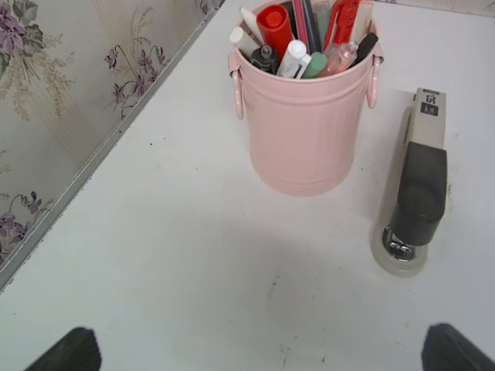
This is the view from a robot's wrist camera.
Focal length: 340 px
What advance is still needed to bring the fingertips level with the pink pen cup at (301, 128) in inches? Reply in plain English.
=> Approx. 5.6 inches.
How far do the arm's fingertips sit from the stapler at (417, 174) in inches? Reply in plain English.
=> approx 6.4 inches
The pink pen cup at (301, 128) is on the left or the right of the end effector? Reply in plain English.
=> It's right for the pink pen cup at (301, 128).
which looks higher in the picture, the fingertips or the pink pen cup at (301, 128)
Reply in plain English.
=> The pink pen cup at (301, 128) is higher in the picture.
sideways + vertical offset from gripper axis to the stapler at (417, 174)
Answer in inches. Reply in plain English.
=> It's 3.9 inches right and 1.0 inches down.
